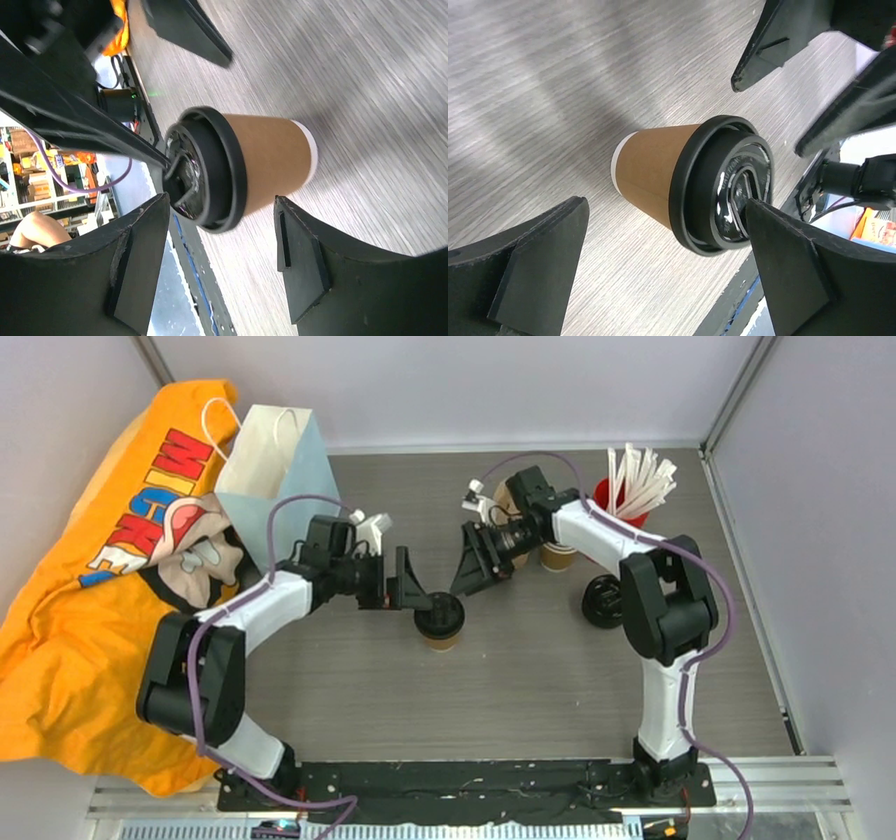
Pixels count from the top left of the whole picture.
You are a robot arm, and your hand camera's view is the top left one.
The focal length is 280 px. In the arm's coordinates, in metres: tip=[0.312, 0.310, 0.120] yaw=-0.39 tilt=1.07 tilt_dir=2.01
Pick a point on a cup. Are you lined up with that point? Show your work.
Cup: at (270, 164)
Going straight down, the gripper lands at: (243, 194)
Error right in the image ≈ -0.007 m, after correcting for the viewing angle (in raw pixels, the point is right of the landing spot)
Error up in the image ≈ 0.012 m
Image right, in the arm's axes = (cos(yaw), sin(yaw)) = (cos(-0.39), sin(-0.39)) = (0.925, -0.380)
Image up, in the arm's axes = (-sin(yaw), cos(yaw)) = (0.380, 0.925)
Move = error right × image right + error up × image up = -0.007 × (0.925, -0.380) + 0.012 × (0.380, 0.925) = (-0.002, 0.014) m
New position = tip + move = (0.312, 0.310) + (-0.002, 0.014) = (0.310, 0.324) m
Distance to move = √((-0.002)² + 0.014²) = 0.014 m
Lined up (within 0.02 m)? 0.014 < 0.02, so yes
